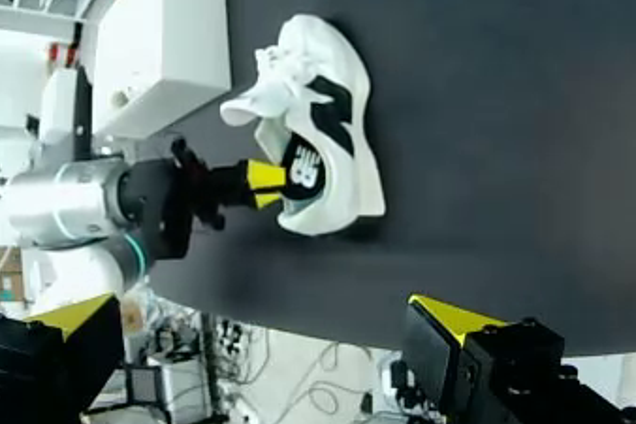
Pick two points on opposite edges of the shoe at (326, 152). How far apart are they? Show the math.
True size ≈ 23.4 cm
Endpoints: (269, 47), (361, 216)
Size in pixels = √((361 - 269)² + (216 - 47)²) = 192 px
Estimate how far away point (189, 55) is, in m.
0.646
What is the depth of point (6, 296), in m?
3.308
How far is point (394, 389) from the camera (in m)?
1.041
